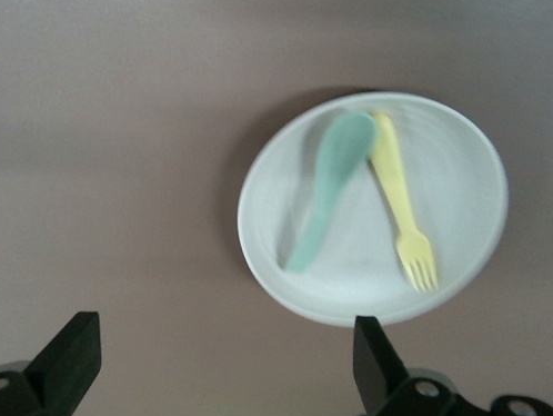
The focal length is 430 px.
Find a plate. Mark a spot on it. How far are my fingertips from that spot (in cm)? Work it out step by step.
Where the fingertips would meet: at (227, 340), depth ≈ 16.4 cm
Plate: at (456, 182), depth ≈ 33.2 cm
Ahead = object depth − fingertip depth = 33.2 − 16.4 = 16.8 cm
Right of the fingertips ≈ 16.7 cm
Down from the fingertips ≈ -5.8 cm
Distance = √(ahead² + right² + down²) = √(16.8² + 16.7² + (-5.8)²) = 24.4 cm
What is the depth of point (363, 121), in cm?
29.7
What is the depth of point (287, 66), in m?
0.297
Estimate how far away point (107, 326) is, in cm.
39.3
